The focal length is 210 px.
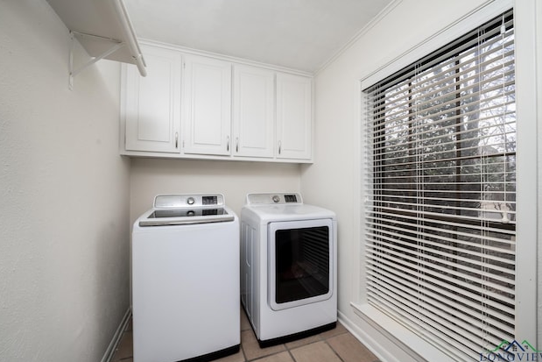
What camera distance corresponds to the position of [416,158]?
4.55 feet

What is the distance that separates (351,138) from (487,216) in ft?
3.27

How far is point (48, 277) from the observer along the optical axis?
2.87 feet

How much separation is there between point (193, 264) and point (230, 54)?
1.85m

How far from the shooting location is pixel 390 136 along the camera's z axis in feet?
5.23

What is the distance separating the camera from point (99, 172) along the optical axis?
1.36 m

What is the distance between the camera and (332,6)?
1.46m

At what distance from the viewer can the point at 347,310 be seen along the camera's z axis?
1.84 metres

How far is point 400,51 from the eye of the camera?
1380 mm

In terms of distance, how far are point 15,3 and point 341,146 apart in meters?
1.95

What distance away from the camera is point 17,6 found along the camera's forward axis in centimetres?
72

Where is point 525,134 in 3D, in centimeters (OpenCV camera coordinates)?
(102, -19, 86)

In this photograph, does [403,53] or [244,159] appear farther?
[244,159]

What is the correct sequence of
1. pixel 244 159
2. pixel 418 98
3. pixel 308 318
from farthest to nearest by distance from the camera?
pixel 244 159 → pixel 308 318 → pixel 418 98

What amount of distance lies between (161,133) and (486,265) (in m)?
2.27

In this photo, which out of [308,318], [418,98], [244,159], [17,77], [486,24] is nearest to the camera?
[17,77]

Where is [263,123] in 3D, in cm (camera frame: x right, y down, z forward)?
(-8, -59, 216)

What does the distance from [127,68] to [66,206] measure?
4.21 ft

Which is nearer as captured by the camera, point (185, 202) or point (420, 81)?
point (420, 81)

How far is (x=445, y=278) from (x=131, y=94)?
8.23ft

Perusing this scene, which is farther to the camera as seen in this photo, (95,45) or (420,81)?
(420,81)

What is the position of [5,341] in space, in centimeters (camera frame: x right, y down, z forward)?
(-82, 50, 65)

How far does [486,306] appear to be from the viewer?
105 centimetres
